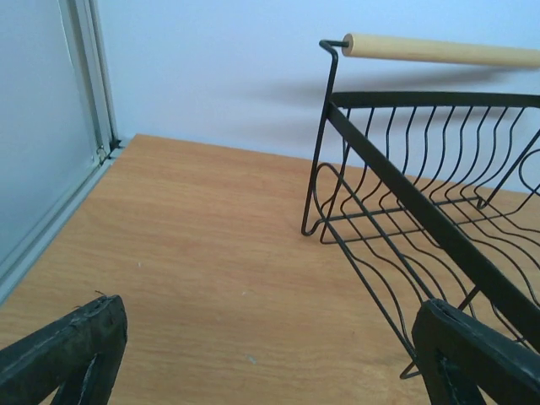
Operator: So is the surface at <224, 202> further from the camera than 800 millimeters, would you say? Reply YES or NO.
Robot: NO
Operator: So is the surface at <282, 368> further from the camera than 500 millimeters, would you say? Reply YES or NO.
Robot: NO
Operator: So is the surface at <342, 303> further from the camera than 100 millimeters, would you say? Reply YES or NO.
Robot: YES
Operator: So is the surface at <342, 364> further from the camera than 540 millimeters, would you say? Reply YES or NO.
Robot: NO
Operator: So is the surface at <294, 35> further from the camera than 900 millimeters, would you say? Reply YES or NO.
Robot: NO
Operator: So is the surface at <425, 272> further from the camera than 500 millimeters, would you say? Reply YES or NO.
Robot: NO
